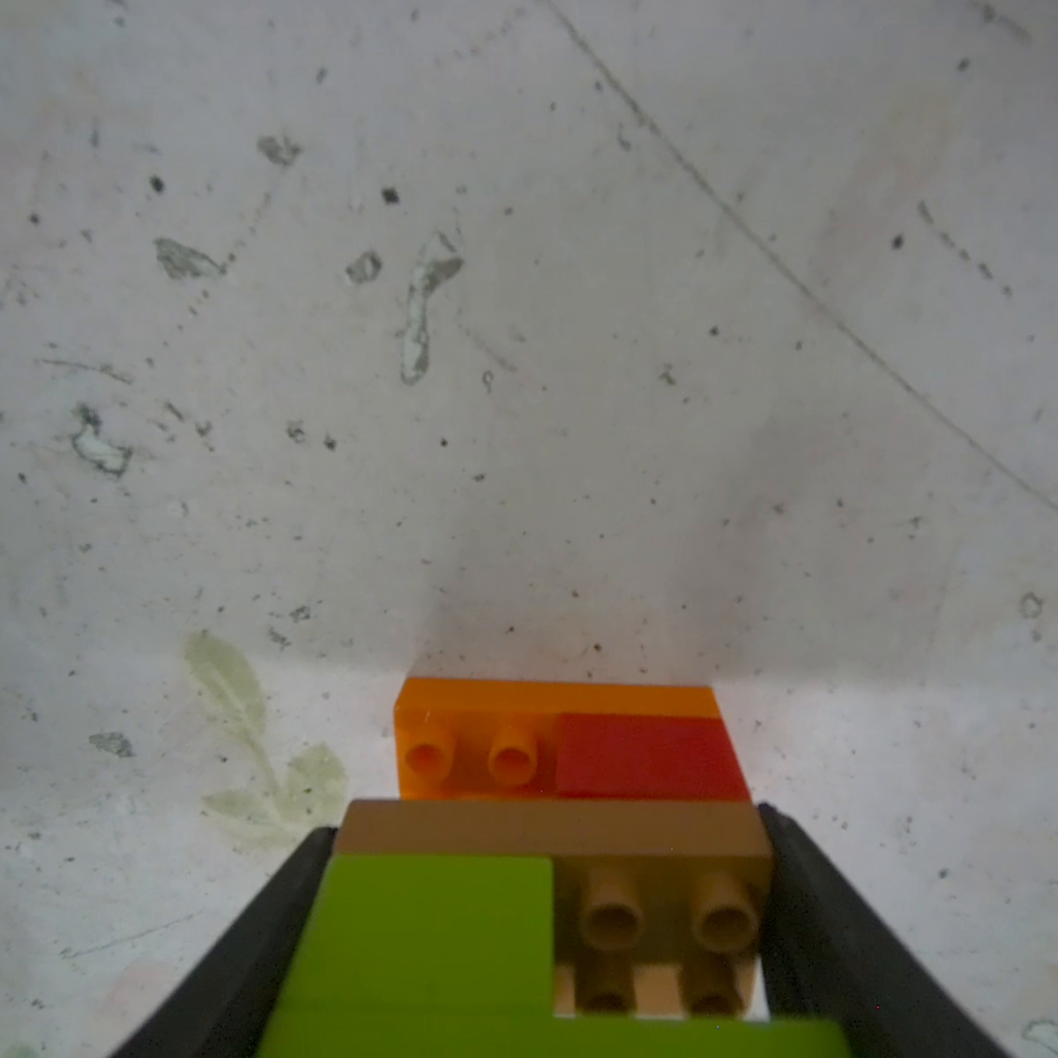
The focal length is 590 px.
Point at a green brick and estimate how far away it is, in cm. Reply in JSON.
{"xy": [424, 931], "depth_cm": 7.4}
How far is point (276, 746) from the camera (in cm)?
13.0
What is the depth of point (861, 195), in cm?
9.4
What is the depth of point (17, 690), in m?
0.129
